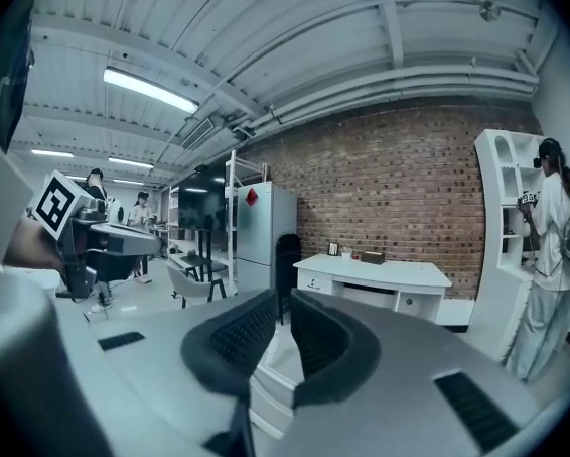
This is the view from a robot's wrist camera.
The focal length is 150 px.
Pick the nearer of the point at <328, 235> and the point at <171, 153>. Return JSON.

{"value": "point at <328, 235>"}

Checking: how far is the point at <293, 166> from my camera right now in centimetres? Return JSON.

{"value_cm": 197}

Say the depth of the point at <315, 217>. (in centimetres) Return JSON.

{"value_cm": 182}

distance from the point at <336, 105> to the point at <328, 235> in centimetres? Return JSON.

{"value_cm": 153}

